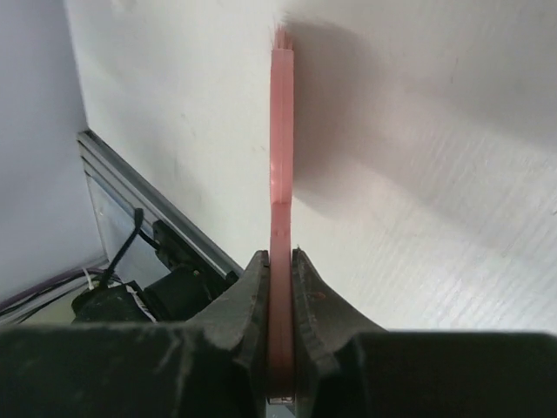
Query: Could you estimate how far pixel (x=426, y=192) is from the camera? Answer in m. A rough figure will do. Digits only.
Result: 0.20
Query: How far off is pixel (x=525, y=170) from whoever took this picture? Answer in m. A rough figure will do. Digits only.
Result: 0.17
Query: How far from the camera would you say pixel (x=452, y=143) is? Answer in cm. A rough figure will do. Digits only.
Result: 18
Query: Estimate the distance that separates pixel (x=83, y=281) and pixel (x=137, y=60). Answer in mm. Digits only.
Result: 524
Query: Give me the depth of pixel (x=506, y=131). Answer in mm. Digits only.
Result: 165
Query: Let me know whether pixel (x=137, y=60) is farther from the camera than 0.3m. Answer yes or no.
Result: yes
